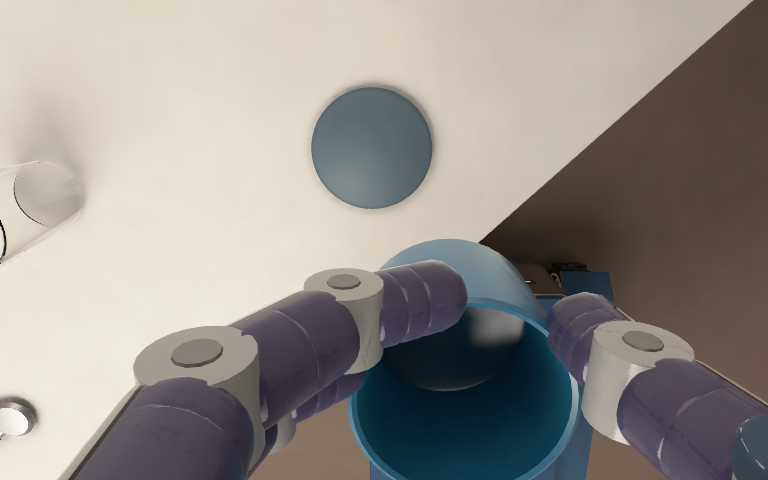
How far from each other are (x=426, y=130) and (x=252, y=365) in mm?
384

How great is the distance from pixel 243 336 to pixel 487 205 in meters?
0.406

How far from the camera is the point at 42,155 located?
44.8 centimetres

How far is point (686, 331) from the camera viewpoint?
4.357ft

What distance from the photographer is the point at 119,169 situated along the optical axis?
0.453 metres

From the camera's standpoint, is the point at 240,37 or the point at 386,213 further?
the point at 386,213

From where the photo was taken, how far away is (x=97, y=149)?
447 millimetres

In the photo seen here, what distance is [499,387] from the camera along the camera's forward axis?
0.568 ft

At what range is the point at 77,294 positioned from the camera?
0.493 meters

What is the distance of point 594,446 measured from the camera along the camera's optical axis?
144.9 centimetres

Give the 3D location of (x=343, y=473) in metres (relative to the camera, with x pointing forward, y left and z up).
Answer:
(1.475, 0.118, -0.680)

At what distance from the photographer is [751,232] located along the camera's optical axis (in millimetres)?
1239

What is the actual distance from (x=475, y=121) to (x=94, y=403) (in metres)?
0.482

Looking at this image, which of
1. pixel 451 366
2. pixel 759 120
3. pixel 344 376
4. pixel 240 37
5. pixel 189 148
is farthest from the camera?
pixel 759 120

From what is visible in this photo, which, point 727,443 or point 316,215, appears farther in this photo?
point 316,215

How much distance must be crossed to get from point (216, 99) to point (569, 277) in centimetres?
88.4

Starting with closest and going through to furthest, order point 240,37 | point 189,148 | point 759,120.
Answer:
point 240,37 → point 189,148 → point 759,120

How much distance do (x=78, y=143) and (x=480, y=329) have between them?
1.379 ft

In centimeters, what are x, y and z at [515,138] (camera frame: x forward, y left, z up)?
(44.6, -11.6, 8.9)

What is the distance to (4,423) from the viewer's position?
20.85 inches

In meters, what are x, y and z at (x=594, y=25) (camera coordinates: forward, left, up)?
(0.416, -0.173, 0.176)

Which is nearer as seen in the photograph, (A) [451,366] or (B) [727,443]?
(B) [727,443]

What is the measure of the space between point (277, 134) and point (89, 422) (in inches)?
14.82
